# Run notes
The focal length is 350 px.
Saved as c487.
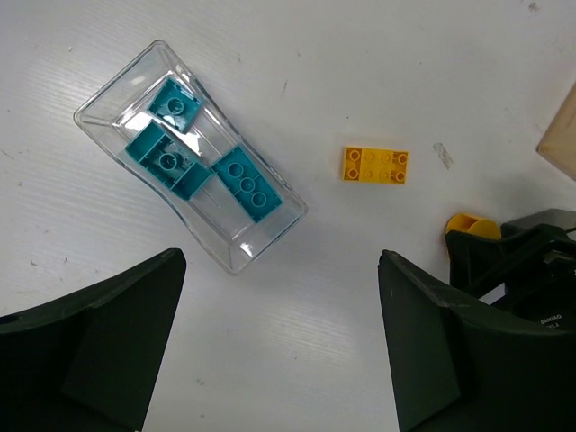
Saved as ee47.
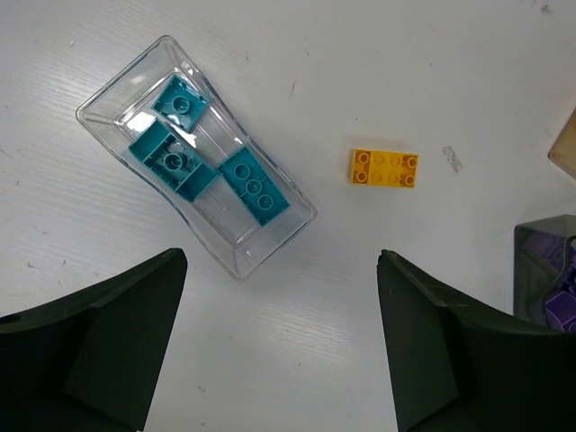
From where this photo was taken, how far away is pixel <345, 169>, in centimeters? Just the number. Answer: 32.9
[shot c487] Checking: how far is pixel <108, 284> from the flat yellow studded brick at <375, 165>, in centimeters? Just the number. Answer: 26.8
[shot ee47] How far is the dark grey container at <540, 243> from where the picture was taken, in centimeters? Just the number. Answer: 36.7
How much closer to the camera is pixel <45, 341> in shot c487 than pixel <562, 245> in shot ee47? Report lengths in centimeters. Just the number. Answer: 27.5
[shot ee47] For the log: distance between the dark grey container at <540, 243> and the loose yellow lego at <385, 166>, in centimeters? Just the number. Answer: 19.7
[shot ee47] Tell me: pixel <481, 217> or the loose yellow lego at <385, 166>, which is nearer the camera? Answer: loose yellow lego at <385, 166>
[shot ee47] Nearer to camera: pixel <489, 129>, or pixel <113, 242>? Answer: pixel <113, 242>
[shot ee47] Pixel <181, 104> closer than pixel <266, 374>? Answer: yes
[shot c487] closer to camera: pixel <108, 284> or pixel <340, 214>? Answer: pixel <108, 284>
